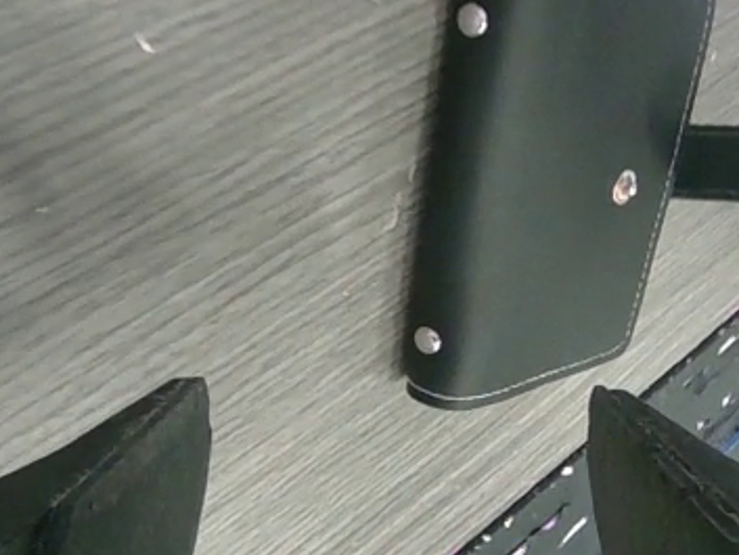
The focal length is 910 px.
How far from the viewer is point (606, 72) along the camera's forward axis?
8.07 inches

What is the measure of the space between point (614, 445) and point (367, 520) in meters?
0.123

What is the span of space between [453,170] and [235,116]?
0.170 feet

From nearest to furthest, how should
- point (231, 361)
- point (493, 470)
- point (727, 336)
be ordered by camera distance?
1. point (231, 361)
2. point (493, 470)
3. point (727, 336)

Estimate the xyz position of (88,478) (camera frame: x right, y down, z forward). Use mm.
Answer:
(-31, 22, 100)

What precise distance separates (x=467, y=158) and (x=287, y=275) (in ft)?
0.153

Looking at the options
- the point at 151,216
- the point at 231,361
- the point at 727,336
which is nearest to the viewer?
the point at 151,216

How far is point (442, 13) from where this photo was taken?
0.636ft

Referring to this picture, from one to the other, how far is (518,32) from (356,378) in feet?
0.286

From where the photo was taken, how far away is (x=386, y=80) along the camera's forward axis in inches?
7.50

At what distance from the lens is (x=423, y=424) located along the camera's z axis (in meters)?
0.239

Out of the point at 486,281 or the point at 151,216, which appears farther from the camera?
the point at 486,281

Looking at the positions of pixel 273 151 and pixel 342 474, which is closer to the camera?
pixel 273 151

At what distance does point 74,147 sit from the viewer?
155mm

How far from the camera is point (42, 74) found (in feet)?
0.483

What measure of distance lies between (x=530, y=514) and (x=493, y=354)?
95 mm

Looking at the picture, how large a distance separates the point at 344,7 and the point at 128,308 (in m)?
0.071

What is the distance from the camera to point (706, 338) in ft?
1.070

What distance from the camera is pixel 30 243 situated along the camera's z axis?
15.6 centimetres

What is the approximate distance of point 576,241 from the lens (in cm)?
22.0

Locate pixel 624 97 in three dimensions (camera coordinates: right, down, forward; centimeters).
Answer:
(6.1, -4.3, 21.2)

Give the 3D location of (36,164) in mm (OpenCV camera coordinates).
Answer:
(-55, -19, 152)

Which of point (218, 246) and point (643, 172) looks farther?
point (643, 172)
